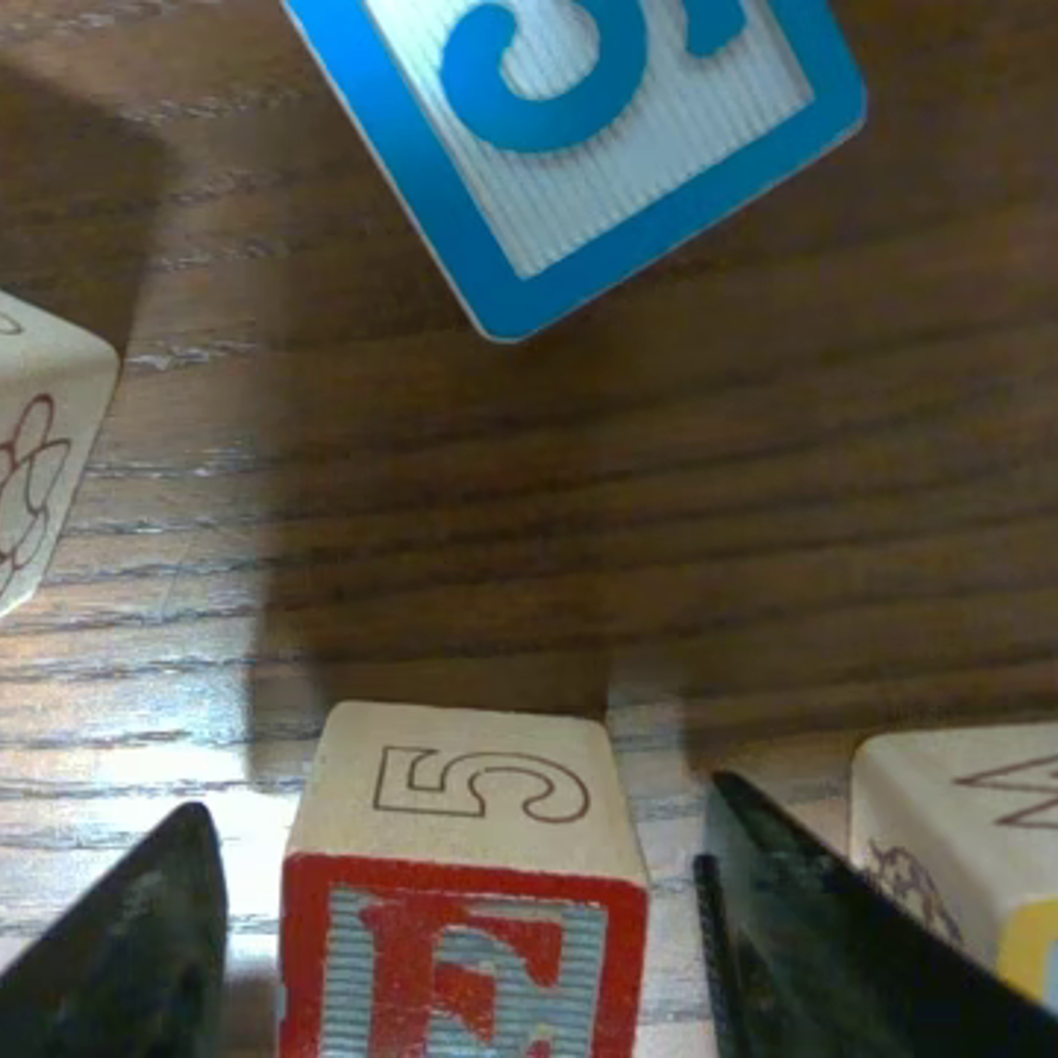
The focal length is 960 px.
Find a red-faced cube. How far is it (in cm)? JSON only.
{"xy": [465, 868], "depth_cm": 7.6}
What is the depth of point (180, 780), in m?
0.108
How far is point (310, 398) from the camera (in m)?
0.098
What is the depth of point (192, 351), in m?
0.098
